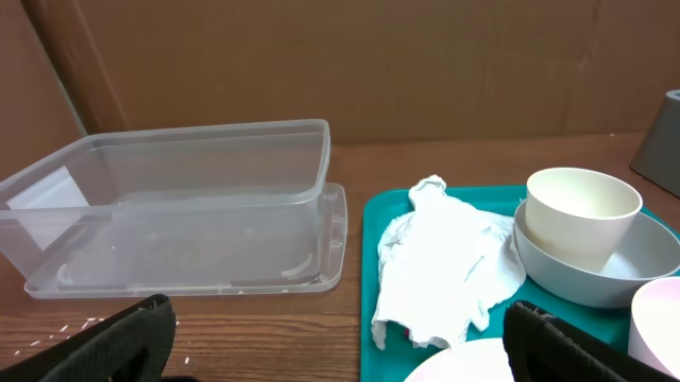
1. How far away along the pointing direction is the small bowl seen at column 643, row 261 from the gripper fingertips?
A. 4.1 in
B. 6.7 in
B. 6.7 in
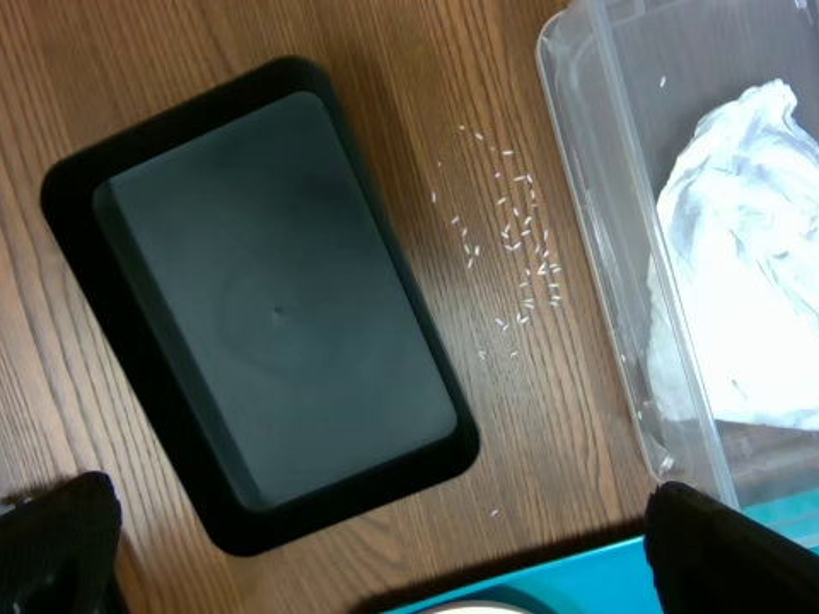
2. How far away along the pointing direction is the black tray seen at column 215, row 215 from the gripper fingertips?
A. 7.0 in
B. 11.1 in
B. 11.1 in
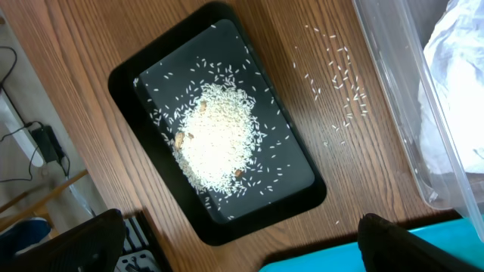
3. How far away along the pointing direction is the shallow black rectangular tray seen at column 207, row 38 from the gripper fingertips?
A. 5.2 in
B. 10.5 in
B. 10.5 in
